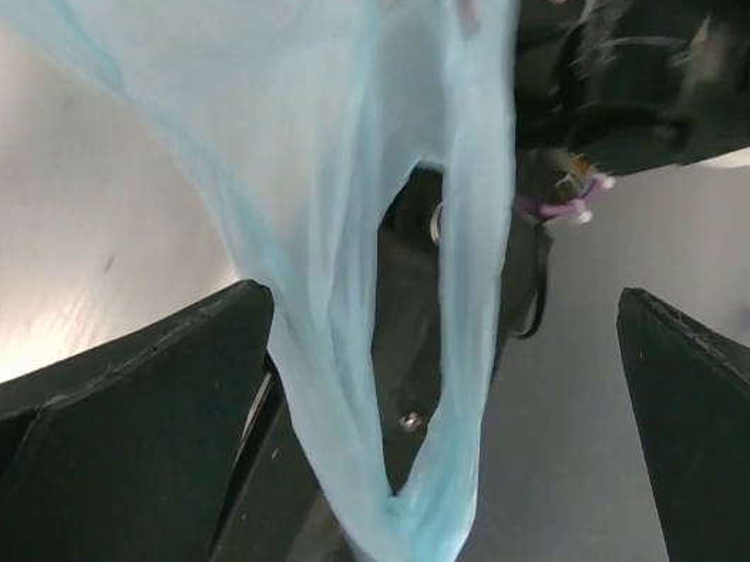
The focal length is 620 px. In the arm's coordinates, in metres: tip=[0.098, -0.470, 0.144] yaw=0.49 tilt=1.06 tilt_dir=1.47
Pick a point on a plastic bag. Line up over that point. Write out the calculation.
Plastic bag: pixel (254, 0)
Going straight down, the gripper lands at: (213, 250)
Error right in the image: about 0.009 m
Error up in the image: about 0.096 m
Image right, in the arm's axes = (cos(yaw), sin(yaw)) = (cos(0.49), sin(0.49)) = (0.882, 0.471)
Image up, in the arm's axes = (-sin(yaw), cos(yaw)) = (-0.471, 0.882)
Move = error right * image right + error up * image up = 0.009 * (0.882, 0.471) + 0.096 * (-0.471, 0.882) = (-0.037, 0.089) m
New position = tip + move = (0.098, -0.470) + (-0.037, 0.089) = (0.061, -0.381) m
Length of the move = sqrt((-0.037)^2 + 0.089^2) = 0.096 m
Already lined up (within 0.02 m)? 0.096 >= 0.02, so no
